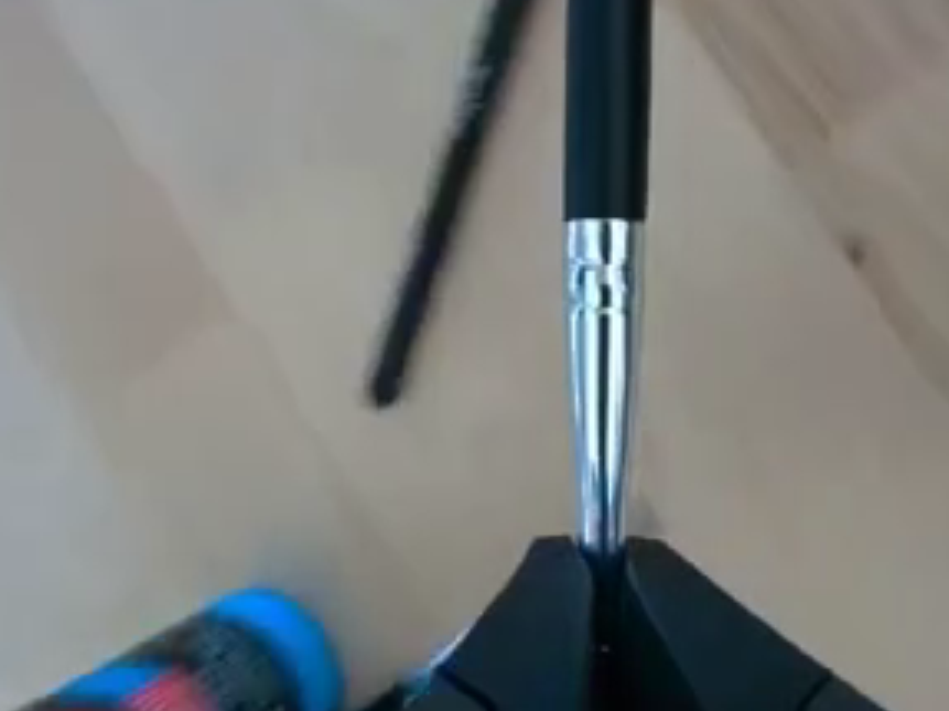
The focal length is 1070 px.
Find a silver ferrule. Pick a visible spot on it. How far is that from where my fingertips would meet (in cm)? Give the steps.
Where the fingertips would meet: at (592, 588), depth ≈ 11.0 cm
Silver ferrule: at (603, 243), depth ≈ 9.7 cm
Forward = object depth - fingertip depth = 9.7 - 11.0 = -1.3 cm
Right of the fingertips ≈ 0.0 cm
Down from the fingertips ≈ -3.3 cm
Straight-line distance = √(forward² + right² + down²) = √((-1.3)² + 0.0² + (-3.3)²) = 3.5 cm
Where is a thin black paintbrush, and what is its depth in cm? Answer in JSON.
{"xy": [610, 64], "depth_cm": 9.6}
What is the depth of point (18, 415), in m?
0.23
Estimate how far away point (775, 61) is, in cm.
15.3
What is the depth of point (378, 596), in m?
0.20
